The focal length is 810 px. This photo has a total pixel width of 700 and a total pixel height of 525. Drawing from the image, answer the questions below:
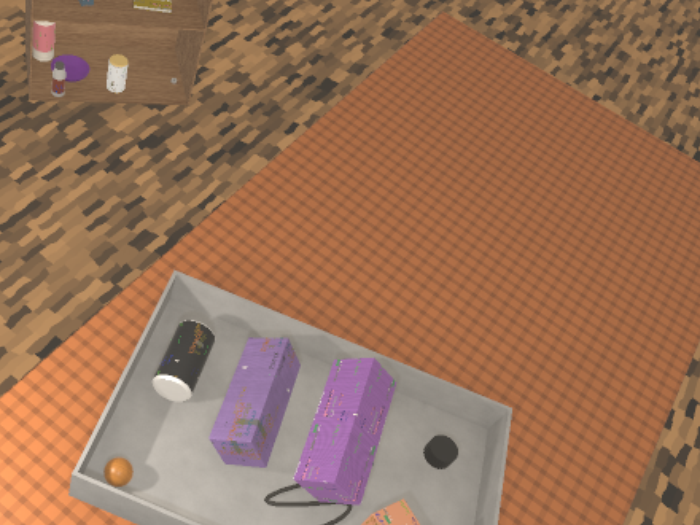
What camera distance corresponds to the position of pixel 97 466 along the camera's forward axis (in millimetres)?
1143

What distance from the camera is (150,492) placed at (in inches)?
45.19

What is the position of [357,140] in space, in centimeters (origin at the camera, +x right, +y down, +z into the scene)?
(1.1, -26.3, 179.9)

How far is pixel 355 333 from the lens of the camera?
146.7cm

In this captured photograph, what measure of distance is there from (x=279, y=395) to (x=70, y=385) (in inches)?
12.89

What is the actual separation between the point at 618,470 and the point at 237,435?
0.695m

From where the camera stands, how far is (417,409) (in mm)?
1405

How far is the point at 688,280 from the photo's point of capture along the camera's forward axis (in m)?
1.853

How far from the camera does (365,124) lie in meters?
1.842

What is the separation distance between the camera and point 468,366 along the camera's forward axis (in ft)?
4.941

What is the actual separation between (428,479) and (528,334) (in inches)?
15.95

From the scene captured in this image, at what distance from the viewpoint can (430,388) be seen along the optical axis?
4.548 feet

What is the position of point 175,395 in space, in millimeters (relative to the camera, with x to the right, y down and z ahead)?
(-270, 207, 1233)
